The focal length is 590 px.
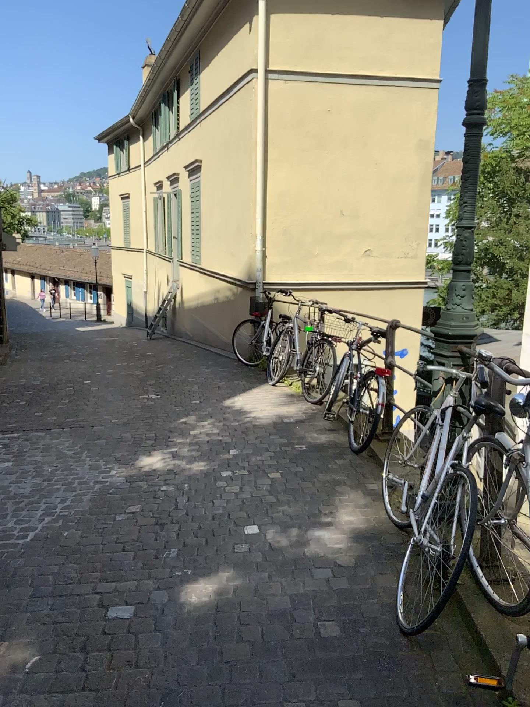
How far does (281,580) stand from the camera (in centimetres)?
267

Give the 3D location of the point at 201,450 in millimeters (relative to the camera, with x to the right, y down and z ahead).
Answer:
(-512, 782, 4688)

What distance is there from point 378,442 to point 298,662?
2.80 meters

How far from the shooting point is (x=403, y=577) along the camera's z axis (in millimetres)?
2461

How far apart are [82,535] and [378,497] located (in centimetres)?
176

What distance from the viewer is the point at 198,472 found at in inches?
164

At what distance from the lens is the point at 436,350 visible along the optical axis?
319 centimetres

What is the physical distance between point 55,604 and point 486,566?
187 centimetres

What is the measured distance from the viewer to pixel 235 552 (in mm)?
2951

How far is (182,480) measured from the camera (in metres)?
3.99

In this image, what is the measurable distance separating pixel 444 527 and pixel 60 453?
3281 millimetres

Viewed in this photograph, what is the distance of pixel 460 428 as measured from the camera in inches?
107

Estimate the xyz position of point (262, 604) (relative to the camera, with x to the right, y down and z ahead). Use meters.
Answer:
(-0.02, 1.06, 2.48)

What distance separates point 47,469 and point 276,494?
5.73 feet

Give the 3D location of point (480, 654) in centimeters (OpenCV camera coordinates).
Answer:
(77, 109, 214)

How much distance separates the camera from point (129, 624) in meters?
2.37

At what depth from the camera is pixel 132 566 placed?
283cm
